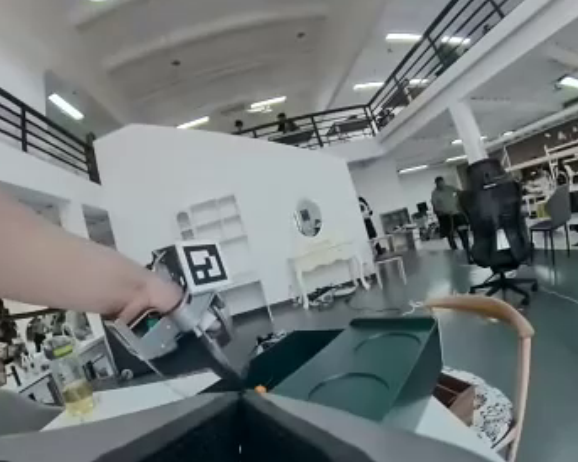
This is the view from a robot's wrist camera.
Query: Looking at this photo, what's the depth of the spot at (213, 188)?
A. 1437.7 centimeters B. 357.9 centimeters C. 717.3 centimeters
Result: B.
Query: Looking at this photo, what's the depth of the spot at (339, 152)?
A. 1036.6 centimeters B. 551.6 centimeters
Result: B.
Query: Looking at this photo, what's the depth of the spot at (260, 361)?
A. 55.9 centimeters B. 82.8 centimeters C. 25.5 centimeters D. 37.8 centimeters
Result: D.
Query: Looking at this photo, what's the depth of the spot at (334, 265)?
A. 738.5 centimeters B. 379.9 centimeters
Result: B.
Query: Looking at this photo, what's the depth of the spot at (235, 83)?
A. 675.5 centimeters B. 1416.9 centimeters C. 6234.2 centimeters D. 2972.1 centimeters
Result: A.
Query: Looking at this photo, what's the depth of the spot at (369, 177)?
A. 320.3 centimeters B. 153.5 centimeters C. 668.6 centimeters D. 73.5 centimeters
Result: C.
